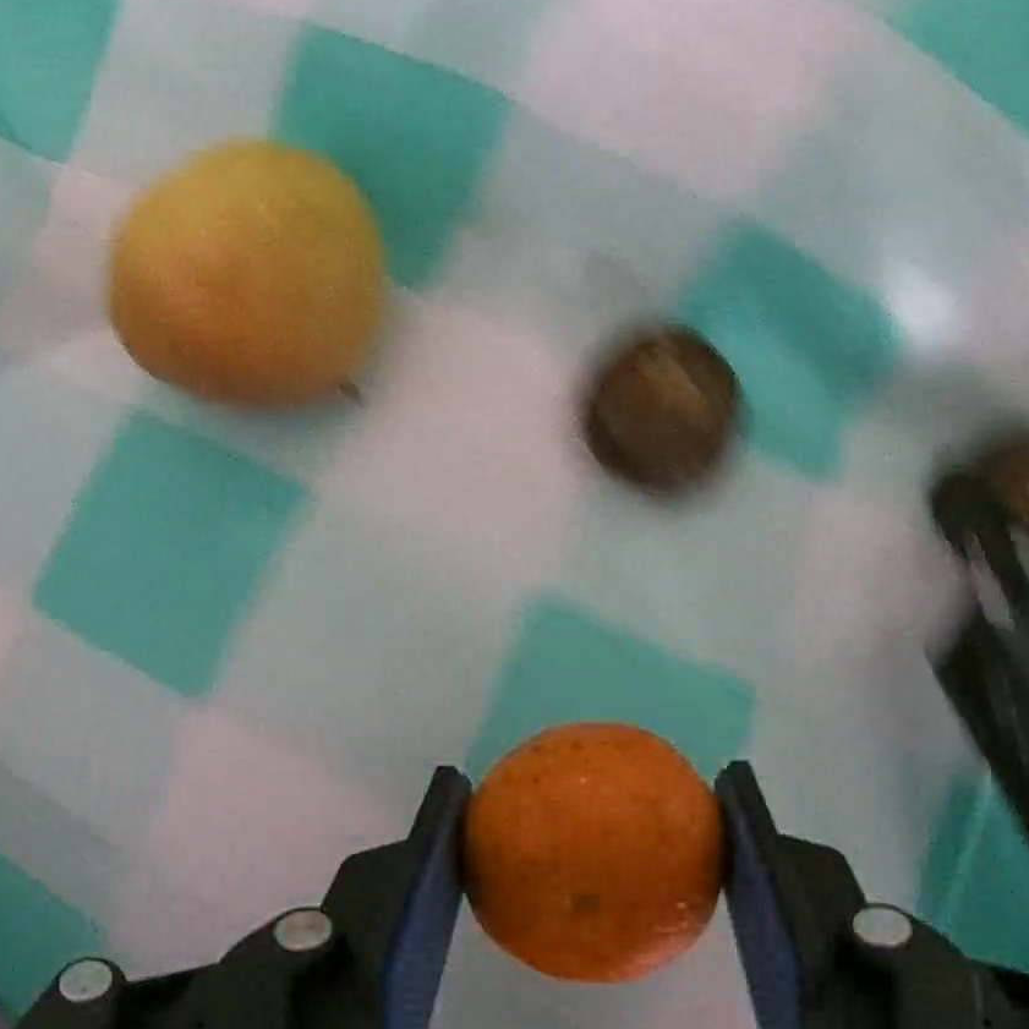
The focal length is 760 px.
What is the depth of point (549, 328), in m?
0.17
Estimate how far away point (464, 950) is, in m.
0.15
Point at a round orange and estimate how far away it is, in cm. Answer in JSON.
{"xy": [589, 832], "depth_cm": 9.9}
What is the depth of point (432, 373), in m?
0.17
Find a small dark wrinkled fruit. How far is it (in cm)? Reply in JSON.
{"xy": [663, 401], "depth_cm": 16.4}
